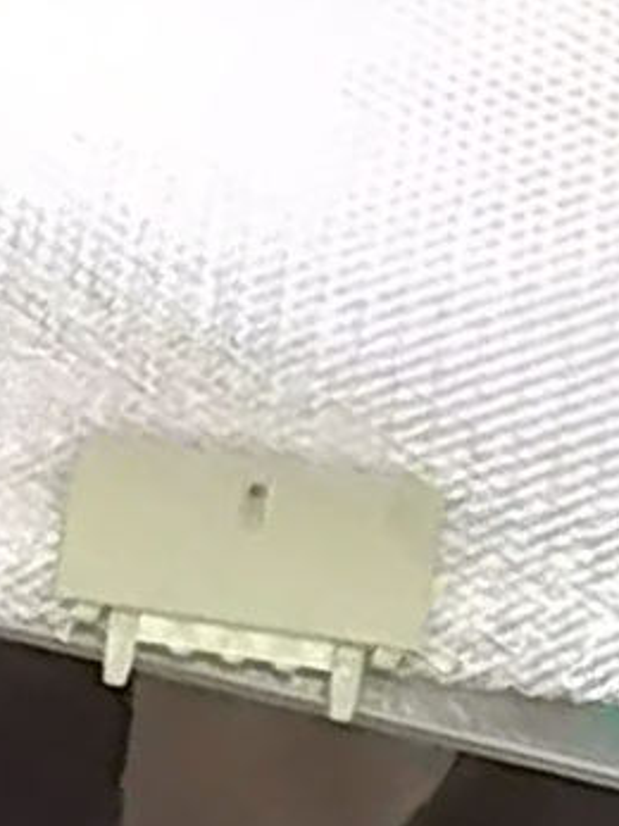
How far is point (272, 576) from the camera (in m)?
0.426
